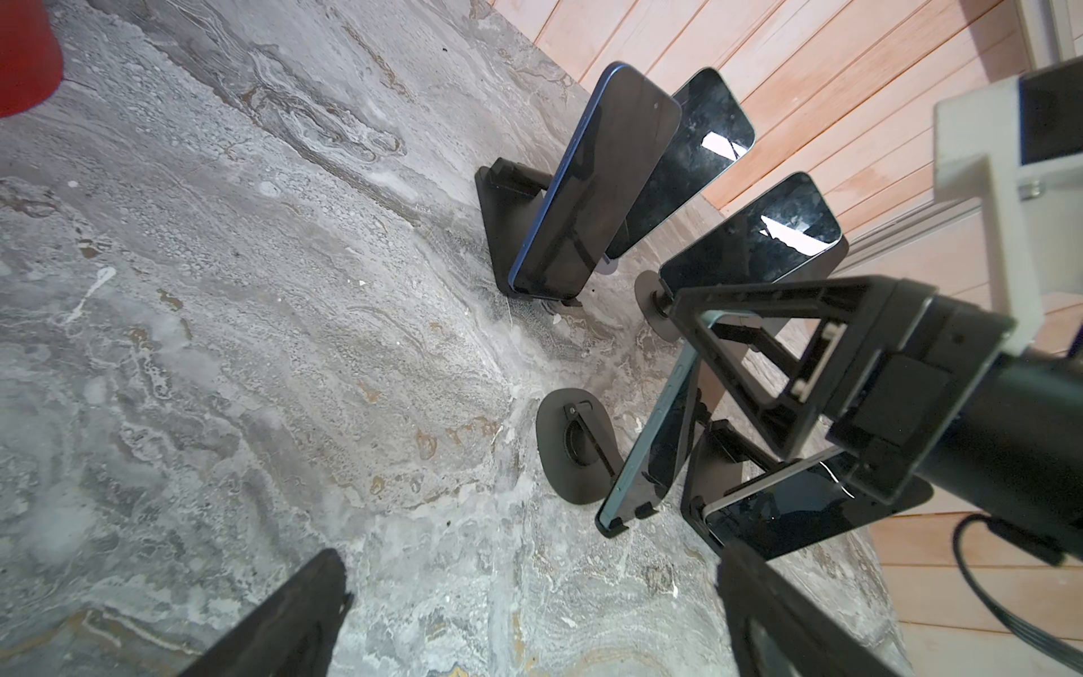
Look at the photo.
To grasp the black stand at pixel (577, 440), what opening width is needed?
Probably around 61 mm.
Please report the distance between the lens and the blue-edged phone at pixel (629, 121).
Depth: 231 mm.
How much is the distance from the dark phone at pixel (716, 135) to the blue-edged phone at pixel (629, 121)?
Around 123 mm.
